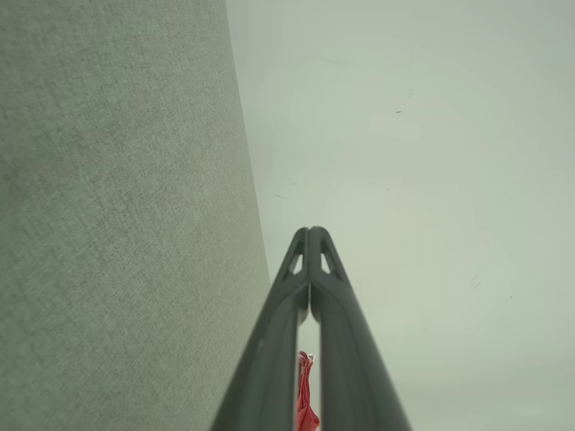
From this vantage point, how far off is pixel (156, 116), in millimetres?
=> 230 millimeters
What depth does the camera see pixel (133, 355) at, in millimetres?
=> 198 millimeters
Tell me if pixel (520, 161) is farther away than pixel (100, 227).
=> yep
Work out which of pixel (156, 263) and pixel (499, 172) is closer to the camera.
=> pixel (156, 263)
